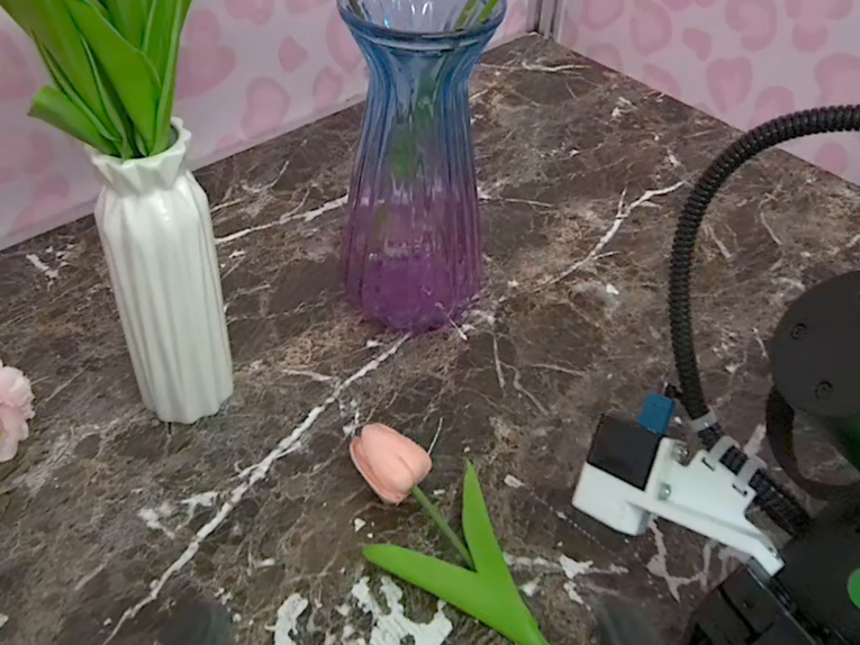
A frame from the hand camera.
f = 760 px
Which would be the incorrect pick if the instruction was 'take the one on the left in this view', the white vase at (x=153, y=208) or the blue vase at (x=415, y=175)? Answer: The blue vase.
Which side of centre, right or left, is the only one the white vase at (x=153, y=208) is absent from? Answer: Right.
